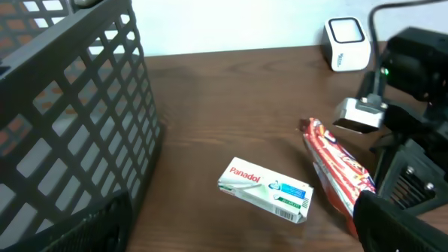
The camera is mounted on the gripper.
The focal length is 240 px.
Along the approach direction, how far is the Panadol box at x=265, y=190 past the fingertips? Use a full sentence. Only counting the approach direction, the Panadol box at x=265, y=190 is forward of the fingertip plane by 18.7 centimeters.
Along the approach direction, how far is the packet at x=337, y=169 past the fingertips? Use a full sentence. Only counting the approach direction, the packet at x=337, y=169 is forward of the fingertip plane by 14.1 centimeters.
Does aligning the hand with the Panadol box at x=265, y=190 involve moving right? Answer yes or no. Yes
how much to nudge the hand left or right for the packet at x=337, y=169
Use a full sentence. Lining my fingers up with the packet at x=337, y=169 takes a sideways move of 10.1 centimeters to the right.
